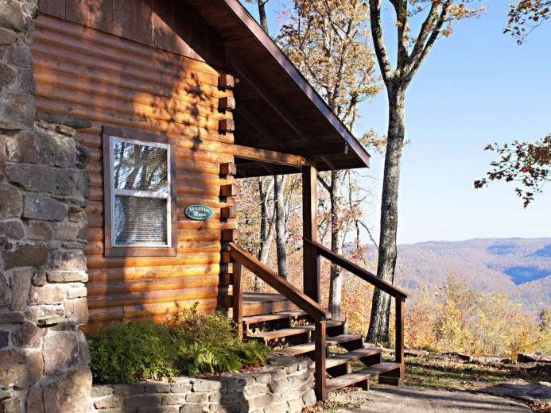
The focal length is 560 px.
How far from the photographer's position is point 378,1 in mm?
15705

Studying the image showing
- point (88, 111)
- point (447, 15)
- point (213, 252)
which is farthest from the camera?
point (447, 15)

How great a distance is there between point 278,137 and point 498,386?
603 cm

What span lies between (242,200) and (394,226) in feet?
53.1

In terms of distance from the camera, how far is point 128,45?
25.8 feet

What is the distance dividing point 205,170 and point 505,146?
9.63 metres

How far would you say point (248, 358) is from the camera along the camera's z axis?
7665mm

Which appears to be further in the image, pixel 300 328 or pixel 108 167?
pixel 300 328

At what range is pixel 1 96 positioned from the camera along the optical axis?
5289 mm

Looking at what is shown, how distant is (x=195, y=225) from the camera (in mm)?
8525

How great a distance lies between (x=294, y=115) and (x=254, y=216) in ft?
72.4

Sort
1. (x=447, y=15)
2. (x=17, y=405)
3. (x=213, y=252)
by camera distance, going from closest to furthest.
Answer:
(x=17, y=405), (x=213, y=252), (x=447, y=15)

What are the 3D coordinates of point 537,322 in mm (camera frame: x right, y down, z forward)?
(24211, 10682, 52530)

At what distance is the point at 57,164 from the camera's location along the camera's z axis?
5802mm

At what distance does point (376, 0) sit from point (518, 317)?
45876 mm

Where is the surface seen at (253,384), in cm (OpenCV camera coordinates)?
(-28, 224, 704)

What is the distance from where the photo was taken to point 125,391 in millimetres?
6228

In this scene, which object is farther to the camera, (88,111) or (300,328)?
(300,328)

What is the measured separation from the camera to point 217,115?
9010 mm

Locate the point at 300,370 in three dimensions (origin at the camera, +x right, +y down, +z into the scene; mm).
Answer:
(356, 2304, 7895)

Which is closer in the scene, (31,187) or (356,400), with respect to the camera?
(31,187)

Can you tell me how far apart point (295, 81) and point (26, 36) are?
4.80 meters

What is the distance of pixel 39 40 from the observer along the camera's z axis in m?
6.86
